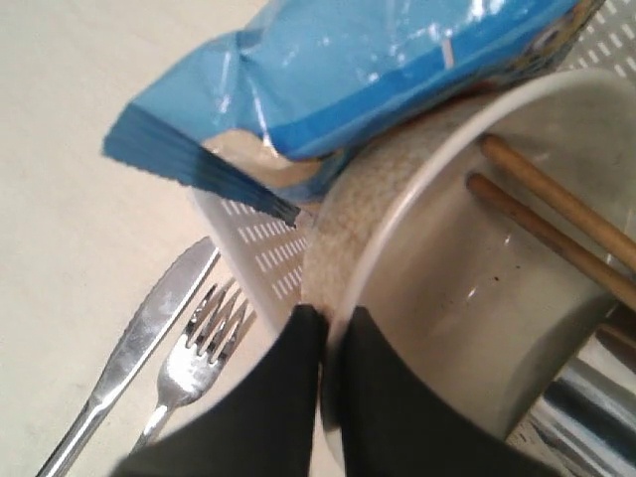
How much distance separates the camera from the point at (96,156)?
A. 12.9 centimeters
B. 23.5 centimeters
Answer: B
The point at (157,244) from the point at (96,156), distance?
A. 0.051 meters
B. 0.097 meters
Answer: A
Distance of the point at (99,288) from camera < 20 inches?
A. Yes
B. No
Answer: A
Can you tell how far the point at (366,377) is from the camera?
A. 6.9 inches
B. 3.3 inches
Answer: B
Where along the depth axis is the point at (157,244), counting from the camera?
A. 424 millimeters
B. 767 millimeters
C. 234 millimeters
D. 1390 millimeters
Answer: C
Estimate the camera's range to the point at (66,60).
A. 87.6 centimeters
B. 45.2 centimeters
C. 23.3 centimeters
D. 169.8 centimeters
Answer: C
